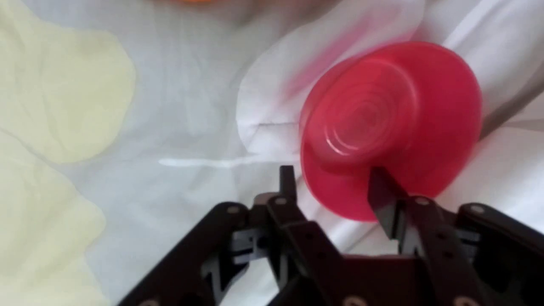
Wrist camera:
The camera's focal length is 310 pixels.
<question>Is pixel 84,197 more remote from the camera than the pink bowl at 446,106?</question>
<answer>yes</answer>
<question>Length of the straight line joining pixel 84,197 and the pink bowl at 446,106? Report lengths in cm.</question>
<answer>26.8 centimetres</answer>
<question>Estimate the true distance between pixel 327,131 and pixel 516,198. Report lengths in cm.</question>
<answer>12.4 centimetres</answer>
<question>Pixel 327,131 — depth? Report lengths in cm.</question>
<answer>21.7 centimetres</answer>
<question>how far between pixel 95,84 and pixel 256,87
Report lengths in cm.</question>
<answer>10.9 centimetres</answer>
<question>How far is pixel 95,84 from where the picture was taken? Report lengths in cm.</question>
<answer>21.3 centimetres</answer>
